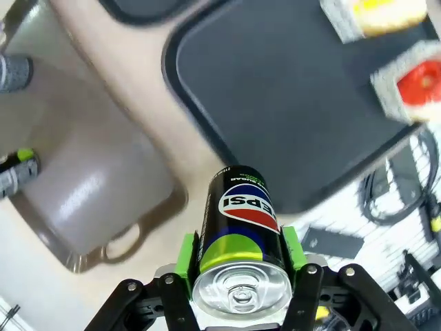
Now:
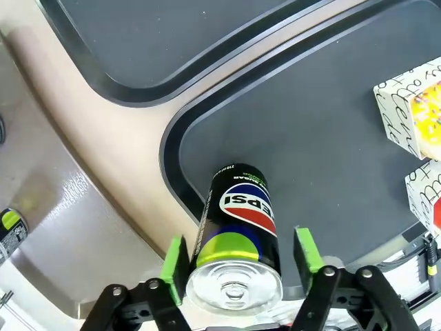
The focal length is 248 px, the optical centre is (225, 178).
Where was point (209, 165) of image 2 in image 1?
[199, 70]
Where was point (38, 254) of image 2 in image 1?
[44, 197]
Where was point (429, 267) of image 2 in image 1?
[432, 222]
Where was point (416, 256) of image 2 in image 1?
[417, 209]
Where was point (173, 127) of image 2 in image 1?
[171, 43]
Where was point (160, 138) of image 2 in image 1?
[160, 54]
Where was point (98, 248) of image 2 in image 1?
[103, 171]
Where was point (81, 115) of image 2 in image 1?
[100, 46]
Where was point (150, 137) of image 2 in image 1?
[153, 54]
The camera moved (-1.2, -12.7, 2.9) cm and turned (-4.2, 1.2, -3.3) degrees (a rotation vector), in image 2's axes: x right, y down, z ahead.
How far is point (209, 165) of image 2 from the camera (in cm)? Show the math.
In image 1: (199, 70)
Lens distortion: too large to triangulate
Estimated depth ~ 21.7 cm
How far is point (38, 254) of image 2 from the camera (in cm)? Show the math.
In image 1: (44, 197)
Lens distortion: too large to triangulate
Estimated depth ~ 29.3 cm
